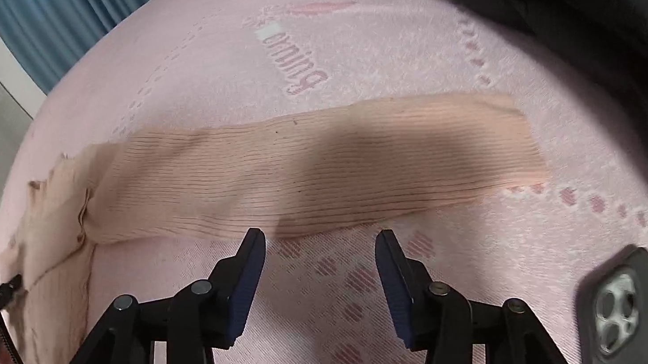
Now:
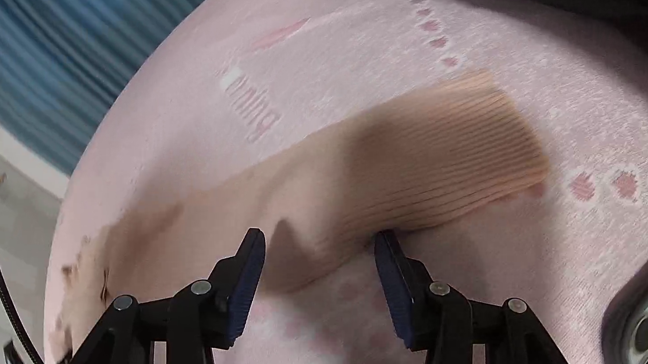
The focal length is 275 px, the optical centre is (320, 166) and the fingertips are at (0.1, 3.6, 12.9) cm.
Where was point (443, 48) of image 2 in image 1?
[480, 67]
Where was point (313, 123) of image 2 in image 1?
[362, 92]
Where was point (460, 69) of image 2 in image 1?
[491, 88]
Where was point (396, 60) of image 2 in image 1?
[440, 64]
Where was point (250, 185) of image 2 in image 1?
[285, 135]
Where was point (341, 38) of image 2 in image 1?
[391, 30]
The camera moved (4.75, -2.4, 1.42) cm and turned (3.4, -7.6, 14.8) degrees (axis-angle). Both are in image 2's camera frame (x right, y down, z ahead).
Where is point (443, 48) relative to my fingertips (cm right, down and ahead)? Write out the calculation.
Match in image 1: (480, 67)
Lens distortion: too large to triangulate
Depth by eye ≈ 15.7 cm
Right of the camera ≈ 8.2 cm
Down from the camera ≈ -7.9 cm
Offset = (right, down, depth) - fingertips = (8.2, -7.9, 15.7) - (0.1, 3.6, 12.9) = (8.1, -11.5, 2.8) cm
Between the fingers? no
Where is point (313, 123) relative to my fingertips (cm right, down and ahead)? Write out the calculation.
Match in image 1: (362, 92)
Lens distortion: small
With the camera's turn undone = (362, 92) rotated by (-3.4, 7.6, -14.8) degrees = (380, 94)
Shift in x = 380 - 313 = 67 px
Pixels from centre = 380 - 320 = 60 px
Depth = (focal length × move right - pixels from centre × move ahead) / shift = (275 × 4.75 - 60 × 1.42) / 67 = (1306.25 - 85.2) / 67 = 1221.05 / 67 = 18.2 cm
Right of the camera = (x - centre x) × depth / focal length = (313 - 320) × 18.2 / 275 = -0.5 cm
Down from the camera = (y - centre y) × depth / focal length = (123 - 166) × 18.2 / 275 = -2.8 cm
Offset = (right, down, depth) - fingertips = (-0.5, -2.8, 18.2) - (0.1, 3.6, 12.9) = (-0.6, -6.4, 5.3) cm
Between the fingers? no
